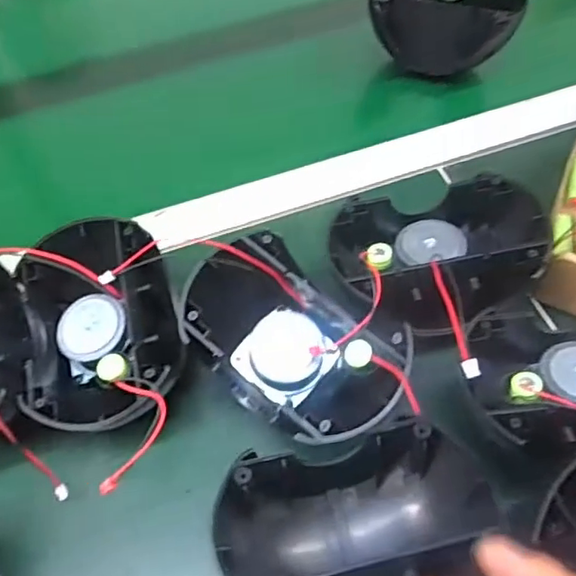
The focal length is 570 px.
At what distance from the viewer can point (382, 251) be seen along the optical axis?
1.149 feet

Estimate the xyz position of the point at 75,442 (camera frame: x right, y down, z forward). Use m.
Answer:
(-0.134, 0.097, 0.352)

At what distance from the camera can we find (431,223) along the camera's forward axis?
384 mm

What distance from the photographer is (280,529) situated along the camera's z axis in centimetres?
31.6

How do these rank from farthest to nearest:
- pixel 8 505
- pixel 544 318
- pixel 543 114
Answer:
pixel 543 114 → pixel 544 318 → pixel 8 505

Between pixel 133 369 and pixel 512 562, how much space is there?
20.5cm

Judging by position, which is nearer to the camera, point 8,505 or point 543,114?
point 8,505

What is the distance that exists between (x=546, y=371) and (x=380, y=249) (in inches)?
4.60

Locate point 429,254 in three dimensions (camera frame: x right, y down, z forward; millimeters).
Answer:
(90, -21, 370)

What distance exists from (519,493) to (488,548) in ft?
0.268

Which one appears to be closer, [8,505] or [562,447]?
[562,447]

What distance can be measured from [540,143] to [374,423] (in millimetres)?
274

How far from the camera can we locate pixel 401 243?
0.383 metres

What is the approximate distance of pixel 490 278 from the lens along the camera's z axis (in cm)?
39.0

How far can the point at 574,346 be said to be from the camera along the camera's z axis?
13.24 inches

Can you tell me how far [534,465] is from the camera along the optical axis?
30.5 centimetres

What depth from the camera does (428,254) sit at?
370mm

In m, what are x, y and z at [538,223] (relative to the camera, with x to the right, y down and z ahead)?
(0.158, -0.041, 0.367)

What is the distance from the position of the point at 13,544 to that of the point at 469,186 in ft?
1.245

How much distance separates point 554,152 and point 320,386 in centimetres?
25.9

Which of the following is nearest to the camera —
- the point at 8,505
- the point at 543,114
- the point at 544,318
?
the point at 8,505

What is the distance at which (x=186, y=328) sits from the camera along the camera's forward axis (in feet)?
1.062
